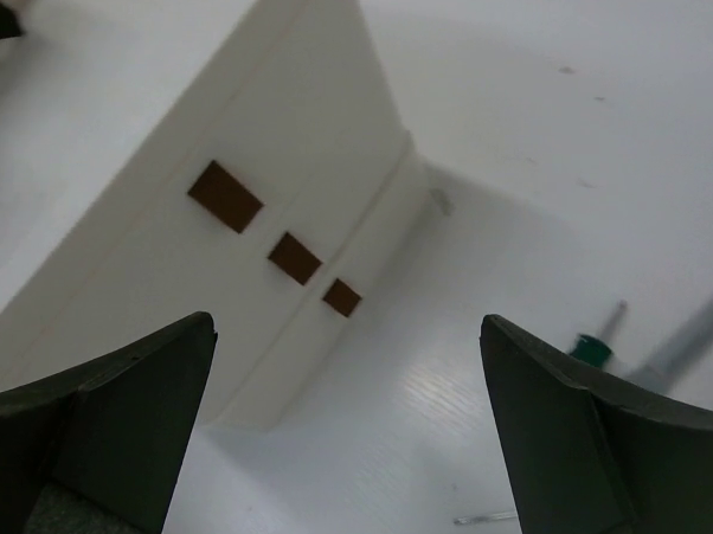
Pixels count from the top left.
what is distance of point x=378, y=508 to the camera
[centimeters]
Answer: ~33.5cm.
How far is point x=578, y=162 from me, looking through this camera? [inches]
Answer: ~15.1in.
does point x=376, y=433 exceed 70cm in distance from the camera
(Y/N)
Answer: N.
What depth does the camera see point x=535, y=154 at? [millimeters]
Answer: ~399mm.
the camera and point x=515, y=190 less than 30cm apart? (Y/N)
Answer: N.
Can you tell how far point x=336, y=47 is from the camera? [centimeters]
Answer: ~24.4cm.
